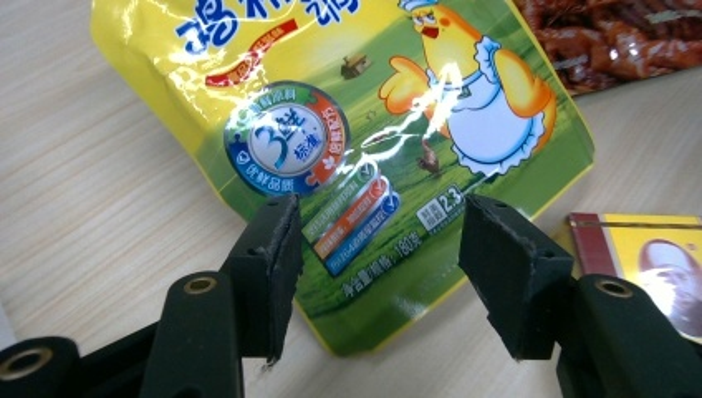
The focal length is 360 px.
depth reading for the spot at pixel 62,201: 173 mm
the spot at pixel 421,347 range from camera: 136 mm
the spot at pixel 505,314 observed depth: 77 mm
depth reading for the spot at pixel 14,206: 173 mm
depth to the spot at pixel 232,237: 161 mm
nearer item, the spot at pixel 598,176 vs the spot at pixel 586,279: The spot at pixel 586,279
Euclidean the spot at pixel 598,176–the spot at pixel 505,314: 131 mm
